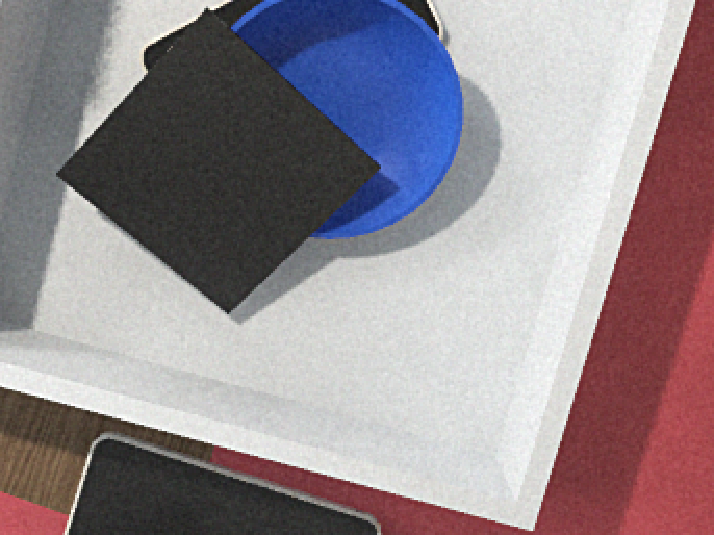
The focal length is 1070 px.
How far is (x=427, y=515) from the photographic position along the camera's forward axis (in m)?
0.566

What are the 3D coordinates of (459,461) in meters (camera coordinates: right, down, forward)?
(0.050, 0.096, 0.529)

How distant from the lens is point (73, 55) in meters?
0.534

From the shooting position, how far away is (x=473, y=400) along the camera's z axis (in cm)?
55.5

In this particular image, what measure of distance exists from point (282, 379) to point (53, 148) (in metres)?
0.166

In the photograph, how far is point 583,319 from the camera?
18.79 inches

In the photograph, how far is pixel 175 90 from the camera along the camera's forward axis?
48.6 centimetres

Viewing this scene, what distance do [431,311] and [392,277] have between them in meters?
0.027

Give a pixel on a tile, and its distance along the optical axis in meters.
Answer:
(217,163), 0.502 meters

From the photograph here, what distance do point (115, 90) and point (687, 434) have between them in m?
0.344

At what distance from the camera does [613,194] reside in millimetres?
471

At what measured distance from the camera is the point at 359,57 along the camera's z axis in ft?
1.679

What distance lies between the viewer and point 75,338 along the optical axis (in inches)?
21.68

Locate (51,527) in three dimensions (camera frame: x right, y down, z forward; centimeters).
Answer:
(-16.3, 13.8, 56.6)
